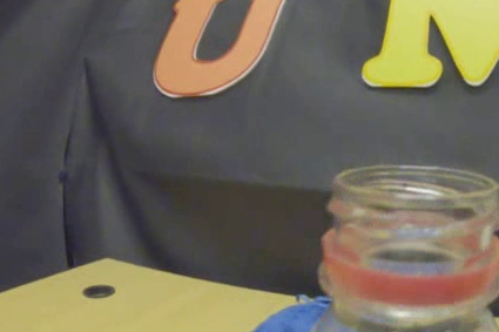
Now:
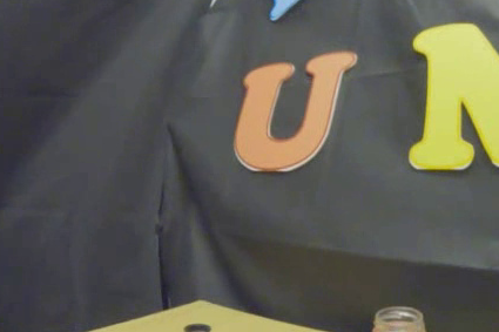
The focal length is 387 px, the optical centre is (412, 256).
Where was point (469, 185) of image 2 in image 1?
[434, 106]
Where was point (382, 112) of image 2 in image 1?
[333, 28]
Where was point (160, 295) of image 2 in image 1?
[64, 254]
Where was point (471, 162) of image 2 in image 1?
[438, 79]
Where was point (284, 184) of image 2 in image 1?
[207, 110]
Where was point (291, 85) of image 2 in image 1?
[228, 4]
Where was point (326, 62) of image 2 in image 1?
out of view
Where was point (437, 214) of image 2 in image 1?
[393, 138]
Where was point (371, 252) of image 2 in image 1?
[310, 186]
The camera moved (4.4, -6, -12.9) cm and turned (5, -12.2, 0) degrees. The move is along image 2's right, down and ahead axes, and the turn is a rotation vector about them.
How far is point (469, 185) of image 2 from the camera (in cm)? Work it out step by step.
In image 1: (434, 106)
Lens distortion: too large to triangulate
Depth ≈ 64.3 cm
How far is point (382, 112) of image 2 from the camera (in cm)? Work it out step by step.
In image 1: (333, 28)
Lens distortion: too large to triangulate
Depth ≈ 69.1 cm
